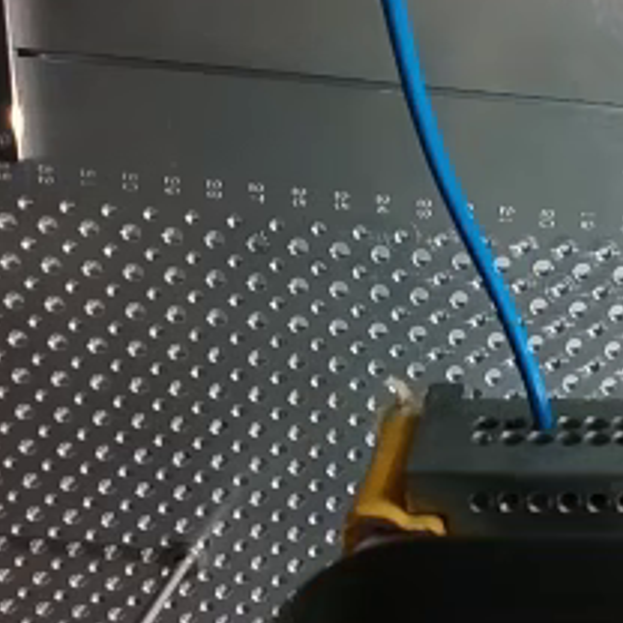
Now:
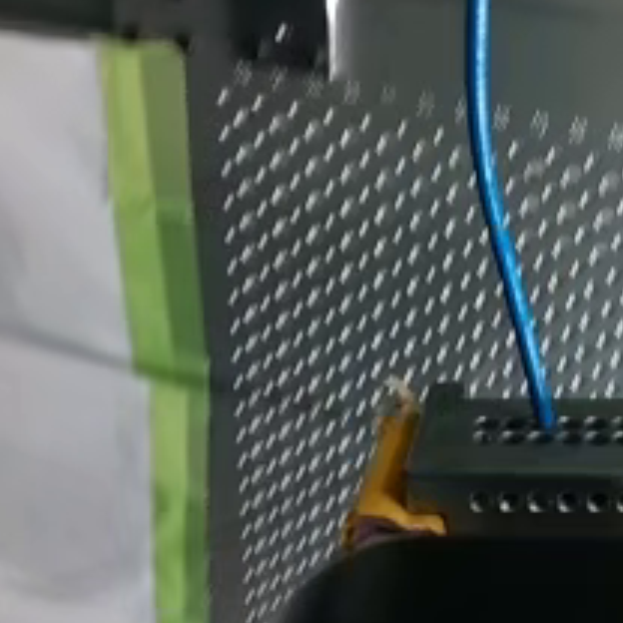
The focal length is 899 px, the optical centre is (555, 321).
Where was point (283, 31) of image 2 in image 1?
out of view
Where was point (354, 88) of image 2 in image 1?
[47, 172]
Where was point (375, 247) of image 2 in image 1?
[91, 344]
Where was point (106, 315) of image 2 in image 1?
out of view
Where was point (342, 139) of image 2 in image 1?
[41, 228]
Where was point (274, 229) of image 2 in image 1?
out of view
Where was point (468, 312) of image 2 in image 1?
[206, 406]
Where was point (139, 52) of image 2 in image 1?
out of view
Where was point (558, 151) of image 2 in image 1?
[283, 222]
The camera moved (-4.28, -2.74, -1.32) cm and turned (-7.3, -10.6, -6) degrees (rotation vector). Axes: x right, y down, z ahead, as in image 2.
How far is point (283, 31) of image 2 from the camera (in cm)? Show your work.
In image 1: out of view, so can't triangulate
Depth: about 45.4 cm
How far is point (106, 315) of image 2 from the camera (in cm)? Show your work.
In image 1: out of view, so can't triangulate
Depth: about 56.4 cm
